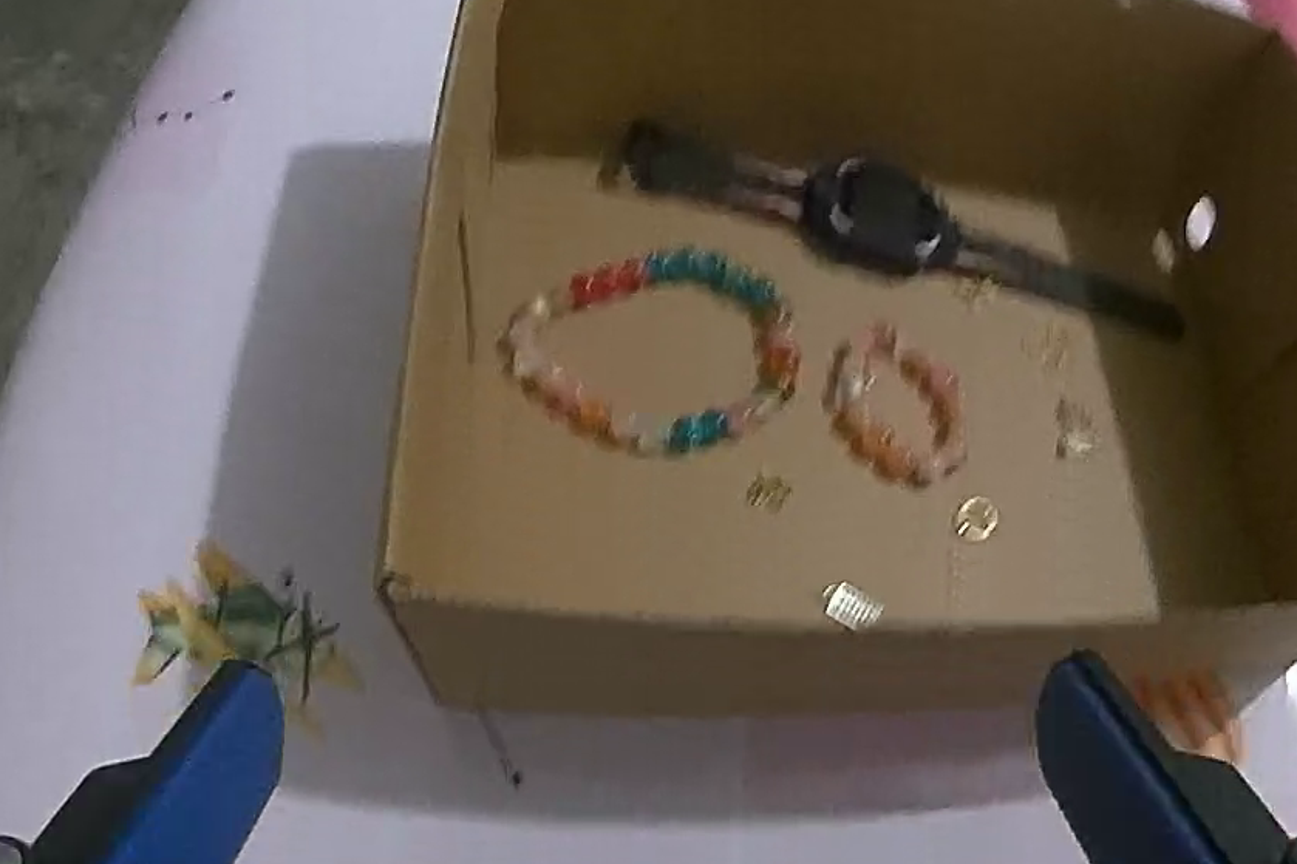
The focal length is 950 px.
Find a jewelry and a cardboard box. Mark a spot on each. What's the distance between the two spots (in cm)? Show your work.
Jewelry: at (676, 263), depth ≈ 32.0 cm
Cardboard box: at (1286, 479), depth ≈ 29.2 cm
Offset across the image ≈ 23.7 cm
Depth offset = 32.0 − 29.2 = 2.8 cm
Straight-line distance = √(offset across the image² + depth offset²) = √(23.7² + 2.8²) = 23.9 cm
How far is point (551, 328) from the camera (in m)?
0.307
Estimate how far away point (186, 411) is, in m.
0.277
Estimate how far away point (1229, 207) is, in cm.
32.3
